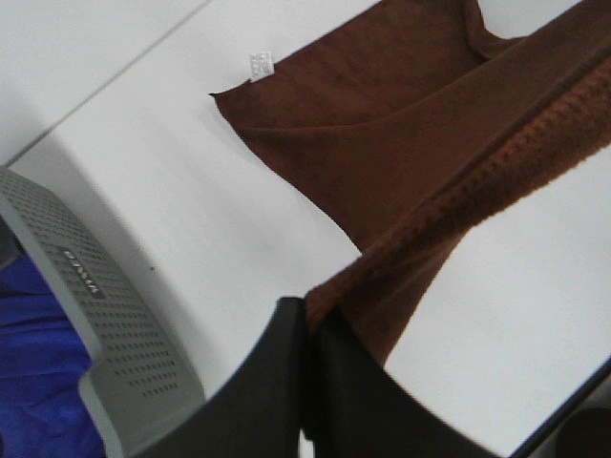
1. If I'm looking through this camera, how far away is point x=298, y=101 (millimetres)? Digits only.
516
2. how far is point x=193, y=215 from point x=303, y=131 in real life
Give it in millimetres. Digits only.
149
3. So is point x=524, y=244 further from the camera than 1000 millimetres, would you say?
no
4. What depth does the camera see point x=116, y=417 at (millimetres)? Digits only.
272
5. Tell me the distance from the viewpoint to point x=303, y=131. Give it in millimetres. Digits only.
500
6. distance camera point x=193, y=215
Give it in millimetres. Digits only.
508
7. does point x=452, y=113 sit closer to the lens than point x=125, y=422 does
no
8. Point x=125, y=422 from point x=452, y=113, distance (millimetres)? Digits only.
397
